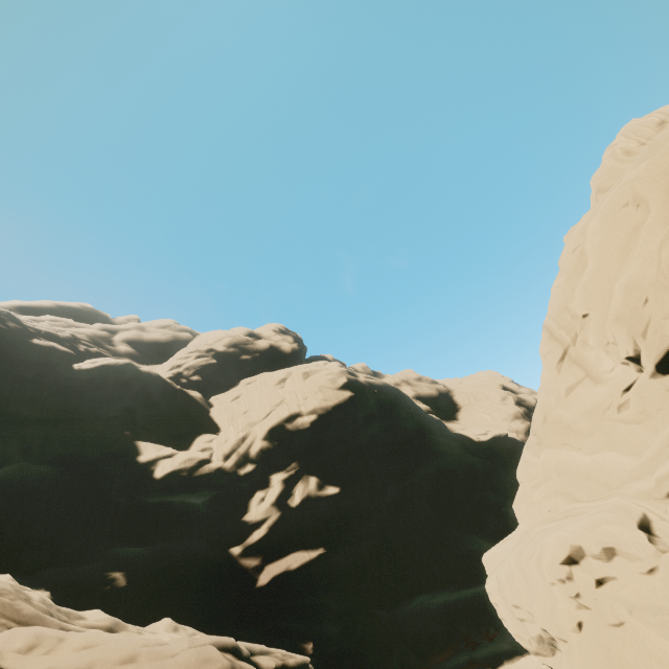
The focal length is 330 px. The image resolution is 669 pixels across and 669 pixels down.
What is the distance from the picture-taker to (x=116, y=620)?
1015cm

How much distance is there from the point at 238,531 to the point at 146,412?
83.1 ft

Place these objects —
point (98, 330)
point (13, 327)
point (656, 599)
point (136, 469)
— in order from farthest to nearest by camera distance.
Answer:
1. point (98, 330)
2. point (13, 327)
3. point (136, 469)
4. point (656, 599)

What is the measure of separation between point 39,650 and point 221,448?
38.3 metres

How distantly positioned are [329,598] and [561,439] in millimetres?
29752

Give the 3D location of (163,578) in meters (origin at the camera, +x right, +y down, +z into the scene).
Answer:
(-14.47, 20.67, 28.33)

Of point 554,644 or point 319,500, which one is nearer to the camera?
point 554,644

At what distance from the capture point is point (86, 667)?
5.57m

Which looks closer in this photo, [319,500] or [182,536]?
[182,536]

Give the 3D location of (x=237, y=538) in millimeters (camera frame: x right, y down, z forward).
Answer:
(-10126, 21402, 35031)

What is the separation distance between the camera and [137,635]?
32.7 ft

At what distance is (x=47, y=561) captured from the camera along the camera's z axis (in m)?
27.8

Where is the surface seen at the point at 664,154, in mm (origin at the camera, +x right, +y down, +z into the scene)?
(15929, -8709, 16156)

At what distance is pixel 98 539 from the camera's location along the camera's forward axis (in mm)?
31016

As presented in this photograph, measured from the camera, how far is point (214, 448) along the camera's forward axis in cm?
4322

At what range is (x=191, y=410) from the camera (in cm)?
5191

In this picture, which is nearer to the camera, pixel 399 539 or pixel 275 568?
pixel 275 568

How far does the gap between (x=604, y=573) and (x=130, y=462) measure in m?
42.7

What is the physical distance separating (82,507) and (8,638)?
1370 inches

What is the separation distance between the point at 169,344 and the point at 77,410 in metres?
31.2

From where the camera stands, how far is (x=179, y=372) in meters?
58.6

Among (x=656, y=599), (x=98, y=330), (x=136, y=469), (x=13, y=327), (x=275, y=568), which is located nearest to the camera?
(x=656, y=599)

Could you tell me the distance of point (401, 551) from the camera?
125ft
